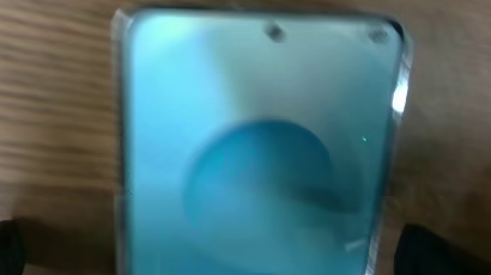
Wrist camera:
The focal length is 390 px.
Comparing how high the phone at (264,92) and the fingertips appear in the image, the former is higher.
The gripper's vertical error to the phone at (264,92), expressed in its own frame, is 3.5 cm up.
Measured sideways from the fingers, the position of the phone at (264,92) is 1.2 cm right.
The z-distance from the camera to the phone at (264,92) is 9.2 cm.
